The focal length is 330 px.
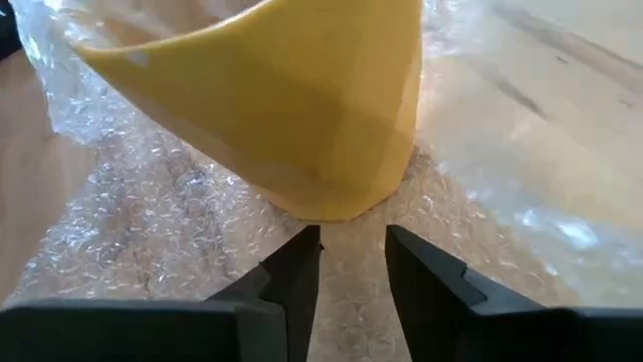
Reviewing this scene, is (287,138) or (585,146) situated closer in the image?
(287,138)

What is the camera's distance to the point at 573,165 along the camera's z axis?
0.403 ft

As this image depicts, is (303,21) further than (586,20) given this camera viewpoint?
No

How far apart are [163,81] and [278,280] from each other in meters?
0.048

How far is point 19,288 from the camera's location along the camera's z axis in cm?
17.4

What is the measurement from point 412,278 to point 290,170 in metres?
0.045

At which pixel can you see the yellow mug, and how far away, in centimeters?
(291, 101), 7.5 centimeters

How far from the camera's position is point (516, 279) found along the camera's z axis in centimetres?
11.0

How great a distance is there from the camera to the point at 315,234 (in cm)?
9.7

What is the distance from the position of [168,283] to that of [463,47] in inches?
7.31

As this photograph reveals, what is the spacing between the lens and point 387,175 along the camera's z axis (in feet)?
0.398

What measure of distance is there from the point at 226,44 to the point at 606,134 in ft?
0.469

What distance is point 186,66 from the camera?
65 mm

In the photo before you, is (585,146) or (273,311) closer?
(273,311)

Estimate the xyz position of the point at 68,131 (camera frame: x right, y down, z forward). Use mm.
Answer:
(-185, -39, 232)

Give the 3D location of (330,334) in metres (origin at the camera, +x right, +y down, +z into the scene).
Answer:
(0.002, 0.055, 0.119)

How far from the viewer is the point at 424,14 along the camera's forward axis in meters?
0.184

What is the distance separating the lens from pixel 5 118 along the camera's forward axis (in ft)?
0.884
